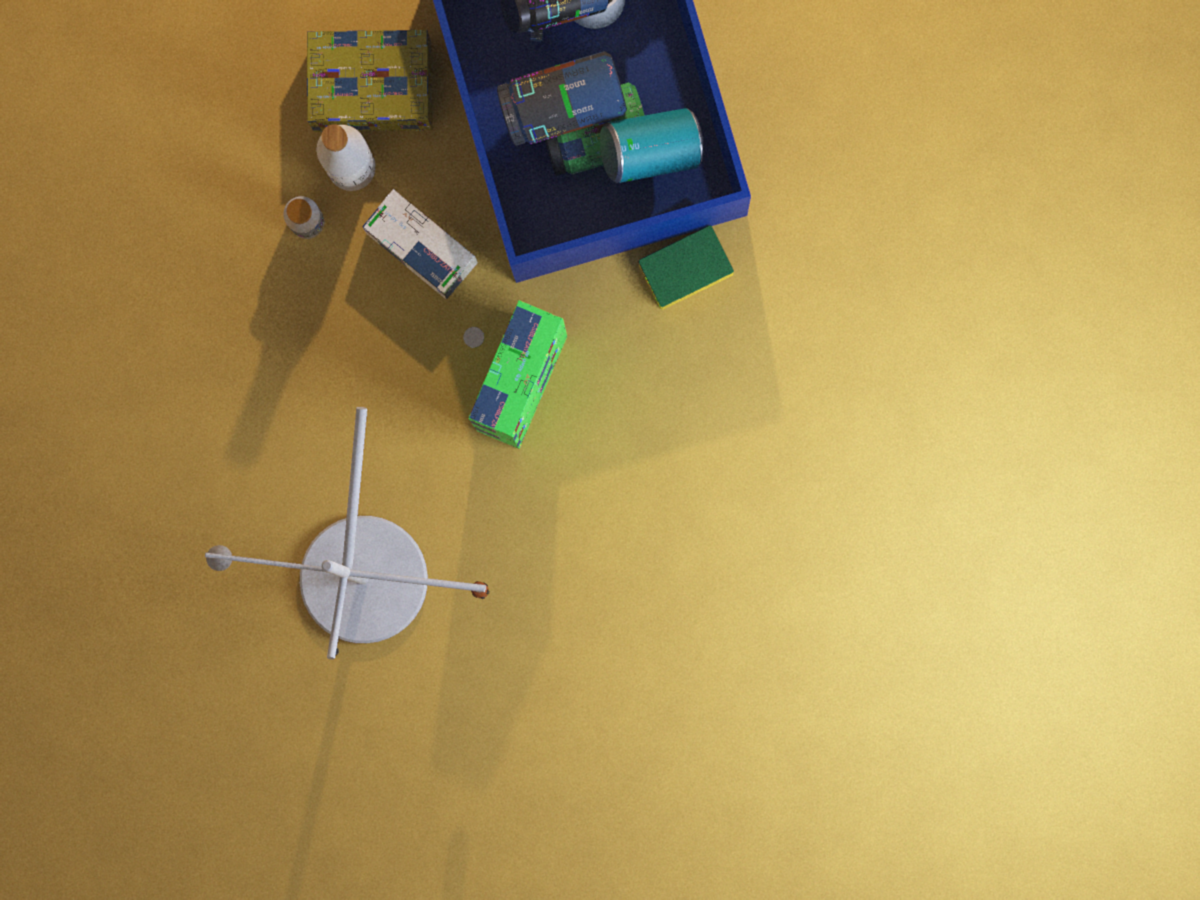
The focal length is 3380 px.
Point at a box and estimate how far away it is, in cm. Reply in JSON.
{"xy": [518, 374], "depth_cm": 400.2}
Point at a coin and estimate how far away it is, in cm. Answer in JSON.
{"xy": [473, 337], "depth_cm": 421.0}
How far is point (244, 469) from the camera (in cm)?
420.5
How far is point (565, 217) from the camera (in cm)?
421.8
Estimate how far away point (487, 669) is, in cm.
418.2
